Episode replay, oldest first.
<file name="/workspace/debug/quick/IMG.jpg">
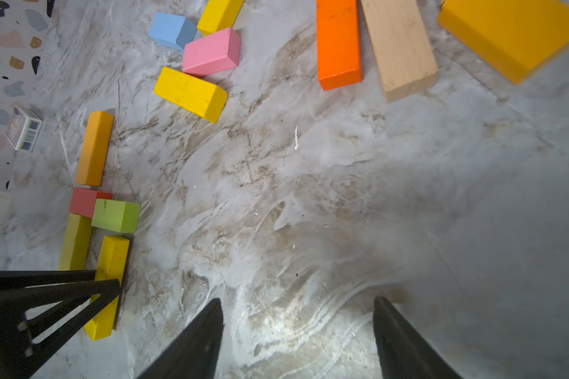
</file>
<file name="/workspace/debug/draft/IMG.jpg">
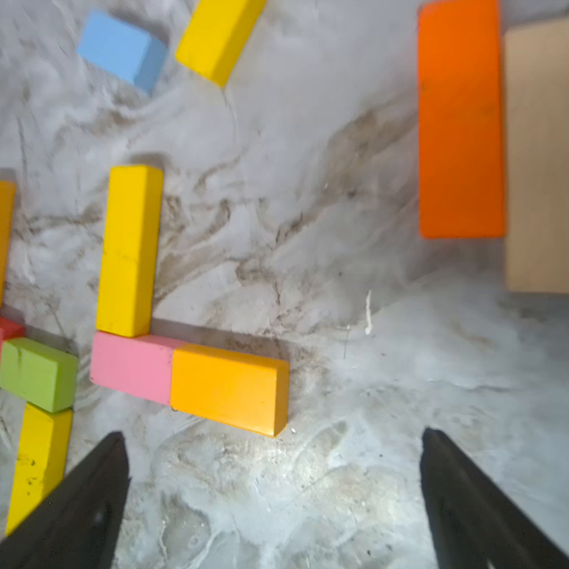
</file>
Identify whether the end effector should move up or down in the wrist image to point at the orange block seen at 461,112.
up
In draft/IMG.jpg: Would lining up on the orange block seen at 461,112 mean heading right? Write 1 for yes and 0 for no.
1
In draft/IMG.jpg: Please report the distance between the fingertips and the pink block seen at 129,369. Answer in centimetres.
13.6
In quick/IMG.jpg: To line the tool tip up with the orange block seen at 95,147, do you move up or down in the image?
up
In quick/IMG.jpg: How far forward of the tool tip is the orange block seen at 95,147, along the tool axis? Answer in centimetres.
19.5
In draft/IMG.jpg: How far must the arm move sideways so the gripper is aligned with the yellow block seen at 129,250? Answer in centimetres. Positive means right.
-8.4
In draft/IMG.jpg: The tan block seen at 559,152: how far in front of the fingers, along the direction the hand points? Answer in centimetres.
6.5
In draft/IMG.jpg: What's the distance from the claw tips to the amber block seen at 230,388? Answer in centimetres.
8.5
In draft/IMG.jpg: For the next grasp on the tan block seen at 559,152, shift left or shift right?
right
